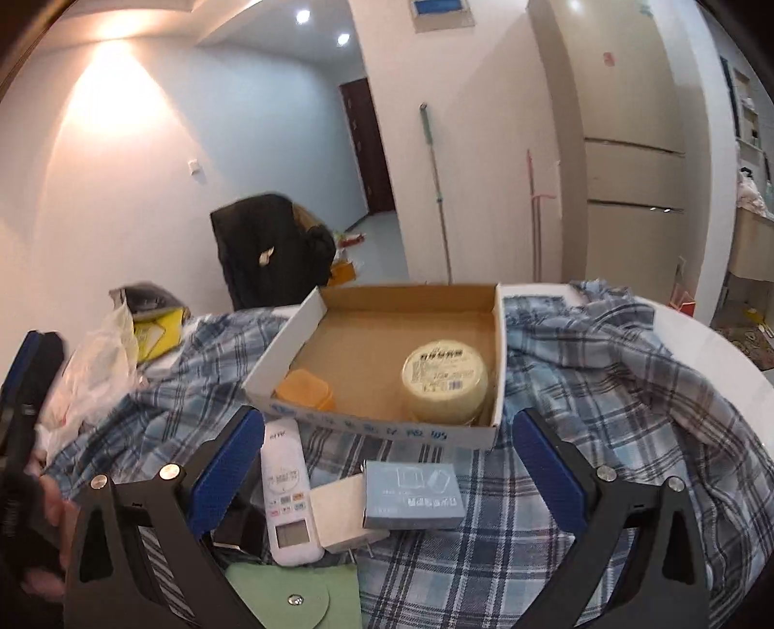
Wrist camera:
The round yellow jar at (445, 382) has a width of 7 centimeters.
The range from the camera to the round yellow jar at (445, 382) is 22 centimeters.
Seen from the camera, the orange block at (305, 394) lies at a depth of 27 centimeters.
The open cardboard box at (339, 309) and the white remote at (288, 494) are 26 centimeters apart.
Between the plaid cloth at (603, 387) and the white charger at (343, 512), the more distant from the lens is the plaid cloth.
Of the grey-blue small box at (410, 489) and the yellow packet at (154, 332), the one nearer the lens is the grey-blue small box.
